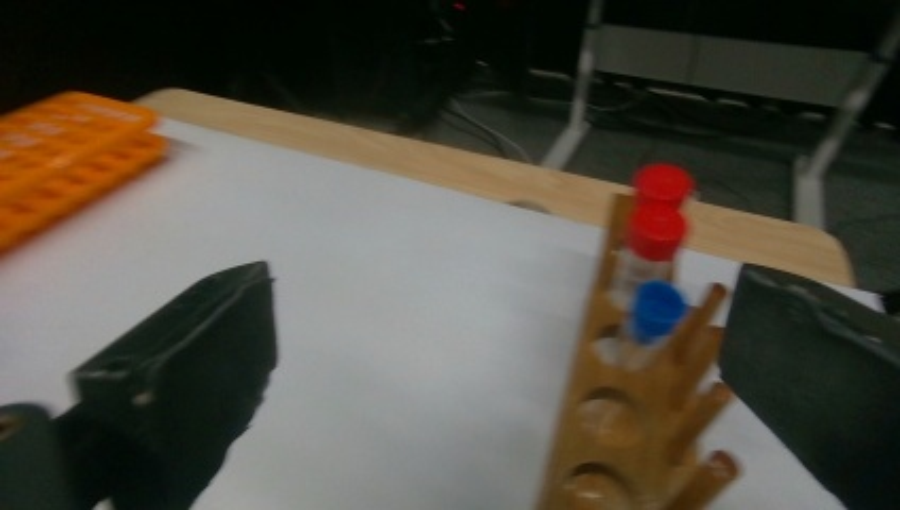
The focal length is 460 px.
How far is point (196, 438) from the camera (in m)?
0.06
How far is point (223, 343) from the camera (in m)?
0.07
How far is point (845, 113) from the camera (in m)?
1.27
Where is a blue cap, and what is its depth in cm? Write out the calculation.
Position in the image: (661, 307)
Endpoints: (632, 332), (675, 289)
Size in the image = √((675 - 632)² + (332 - 289)²) = 61 px
Actual size ≈ 2.0 cm
Distance = focal length · actual size / size in the image = 460 · 2.0 / 61 = 15.1 cm
